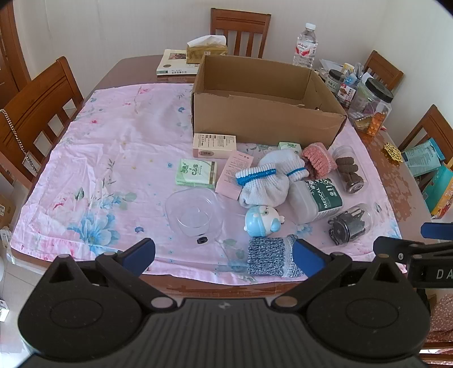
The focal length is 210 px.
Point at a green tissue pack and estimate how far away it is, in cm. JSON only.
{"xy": [194, 173], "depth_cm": 33.6}
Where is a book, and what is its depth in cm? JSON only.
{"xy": [172, 63], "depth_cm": 58.9}
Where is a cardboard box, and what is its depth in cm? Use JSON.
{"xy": [260, 101], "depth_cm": 32.3}
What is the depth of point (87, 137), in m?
0.388
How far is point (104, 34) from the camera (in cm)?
102.8
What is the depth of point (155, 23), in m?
1.035
